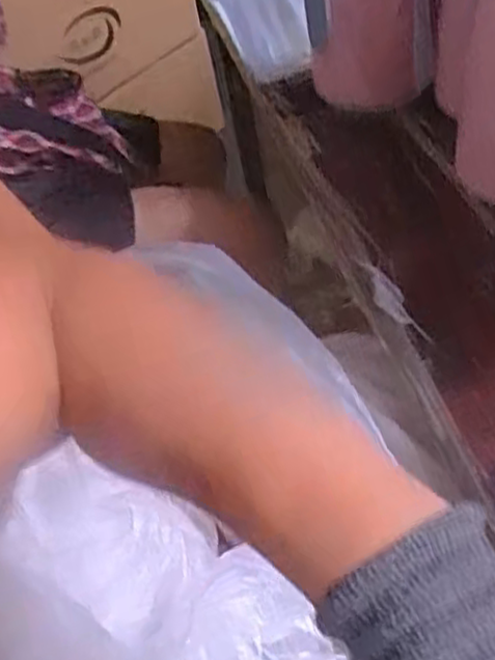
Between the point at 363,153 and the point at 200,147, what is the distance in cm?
52.4

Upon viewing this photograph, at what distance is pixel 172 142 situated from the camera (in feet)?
4.114

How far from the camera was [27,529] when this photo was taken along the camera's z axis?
55.9 cm

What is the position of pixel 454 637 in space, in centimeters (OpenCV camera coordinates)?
(6.1, 9.2, 20.9)

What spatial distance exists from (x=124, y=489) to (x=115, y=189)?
1.857ft

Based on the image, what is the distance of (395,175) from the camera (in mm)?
811

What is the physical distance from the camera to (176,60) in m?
2.131

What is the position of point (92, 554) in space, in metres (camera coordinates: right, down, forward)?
(-0.108, 0.159, 0.527)

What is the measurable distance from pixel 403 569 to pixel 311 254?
1.405 m

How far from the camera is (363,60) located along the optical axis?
89.4cm

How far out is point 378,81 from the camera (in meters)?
0.937

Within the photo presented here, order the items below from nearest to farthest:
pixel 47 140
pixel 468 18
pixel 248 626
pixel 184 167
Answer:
pixel 248 626, pixel 468 18, pixel 47 140, pixel 184 167

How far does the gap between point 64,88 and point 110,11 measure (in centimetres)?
84.0

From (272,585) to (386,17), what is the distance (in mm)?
632

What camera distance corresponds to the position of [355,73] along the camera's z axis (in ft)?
2.968

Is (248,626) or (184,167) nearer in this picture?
(248,626)

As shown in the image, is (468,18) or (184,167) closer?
(468,18)

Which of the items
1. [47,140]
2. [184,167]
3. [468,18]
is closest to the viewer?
[468,18]

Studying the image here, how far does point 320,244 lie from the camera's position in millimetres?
1574

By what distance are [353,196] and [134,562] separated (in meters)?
0.505

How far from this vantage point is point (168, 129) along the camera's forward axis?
124.5 cm

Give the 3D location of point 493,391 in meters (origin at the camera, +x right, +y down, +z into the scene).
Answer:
(0.180, 0.045, 0.520)

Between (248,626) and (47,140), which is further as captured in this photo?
(47,140)
